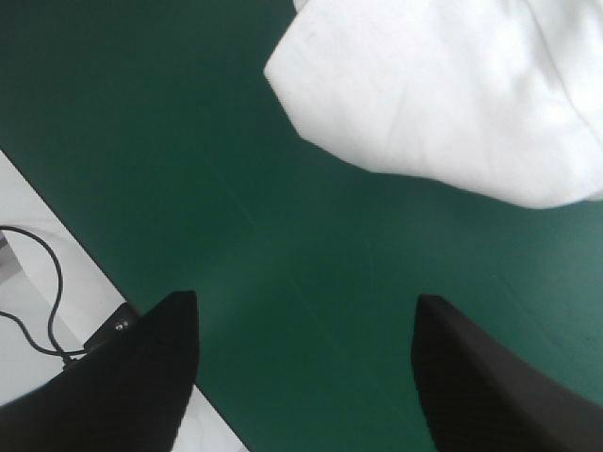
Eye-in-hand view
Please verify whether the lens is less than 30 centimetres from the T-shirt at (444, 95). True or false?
true
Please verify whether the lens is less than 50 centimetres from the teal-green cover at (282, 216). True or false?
true
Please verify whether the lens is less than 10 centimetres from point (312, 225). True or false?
false
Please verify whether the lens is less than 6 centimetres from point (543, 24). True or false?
false
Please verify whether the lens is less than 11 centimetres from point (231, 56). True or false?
false
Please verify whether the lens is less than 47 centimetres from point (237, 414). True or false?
true
